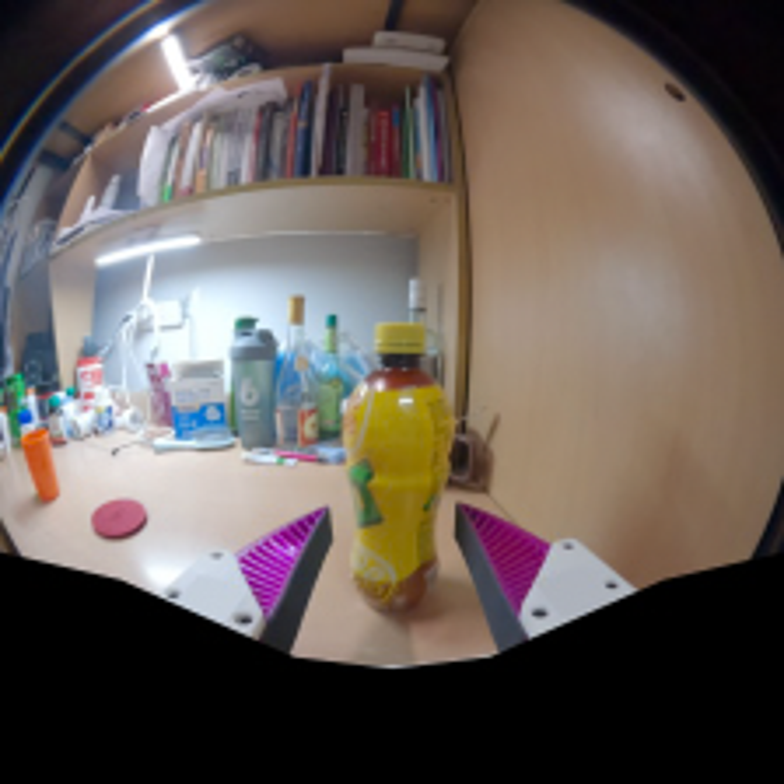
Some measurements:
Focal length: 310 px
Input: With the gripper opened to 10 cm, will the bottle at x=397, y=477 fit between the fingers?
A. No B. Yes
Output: B.
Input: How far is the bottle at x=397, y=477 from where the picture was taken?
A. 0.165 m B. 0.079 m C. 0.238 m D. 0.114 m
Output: A.
